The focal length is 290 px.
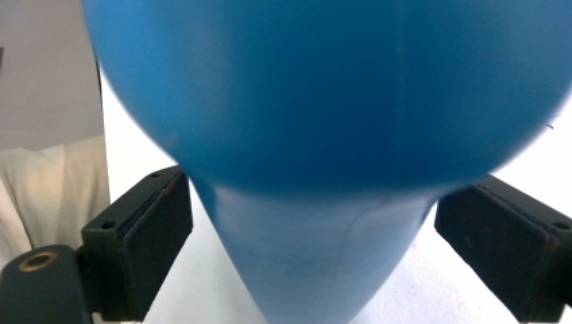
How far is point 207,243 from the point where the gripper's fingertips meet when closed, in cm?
9.1

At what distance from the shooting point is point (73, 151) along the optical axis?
368mm

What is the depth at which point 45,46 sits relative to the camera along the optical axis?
3.660ft

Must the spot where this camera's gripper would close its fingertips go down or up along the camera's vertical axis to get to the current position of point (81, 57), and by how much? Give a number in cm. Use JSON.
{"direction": "up", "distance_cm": 39.8}

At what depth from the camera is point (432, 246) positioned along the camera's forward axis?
0.167 m

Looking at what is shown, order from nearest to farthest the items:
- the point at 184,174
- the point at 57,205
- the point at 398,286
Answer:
1. the point at 184,174
2. the point at 398,286
3. the point at 57,205

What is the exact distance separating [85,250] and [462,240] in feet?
0.325

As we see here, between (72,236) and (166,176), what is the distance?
1.115 ft

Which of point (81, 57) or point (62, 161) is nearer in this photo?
point (62, 161)

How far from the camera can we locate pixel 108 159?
0.211 metres

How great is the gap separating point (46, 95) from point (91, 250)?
1244 mm

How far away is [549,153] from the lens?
20.0 cm

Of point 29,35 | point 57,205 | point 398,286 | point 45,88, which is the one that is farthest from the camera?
point 29,35

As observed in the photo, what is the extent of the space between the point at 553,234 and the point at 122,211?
0.095 meters

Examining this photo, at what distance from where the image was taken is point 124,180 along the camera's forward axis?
0.657ft

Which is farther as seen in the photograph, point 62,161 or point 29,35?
point 29,35

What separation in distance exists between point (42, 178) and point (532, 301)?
17.00 inches

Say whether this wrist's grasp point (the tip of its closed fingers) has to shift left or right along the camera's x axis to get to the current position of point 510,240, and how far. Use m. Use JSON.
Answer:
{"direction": "right", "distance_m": 0.046}

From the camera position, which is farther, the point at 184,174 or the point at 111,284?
the point at 184,174

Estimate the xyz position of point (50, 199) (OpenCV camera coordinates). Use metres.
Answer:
(-0.267, 0.042, 0.331)

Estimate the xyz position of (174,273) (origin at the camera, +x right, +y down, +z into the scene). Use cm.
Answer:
(-6.2, 6.2, 16.3)

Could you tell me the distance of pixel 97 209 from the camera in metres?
0.355

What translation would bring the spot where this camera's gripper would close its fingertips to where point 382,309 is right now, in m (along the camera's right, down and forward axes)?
(0.041, 0.069, 0.037)

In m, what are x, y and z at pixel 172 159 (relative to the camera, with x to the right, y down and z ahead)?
(-0.080, -0.001, 0.208)

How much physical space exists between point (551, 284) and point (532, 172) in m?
0.168

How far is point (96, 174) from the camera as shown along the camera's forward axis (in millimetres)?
361

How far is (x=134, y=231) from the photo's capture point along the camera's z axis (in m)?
0.065
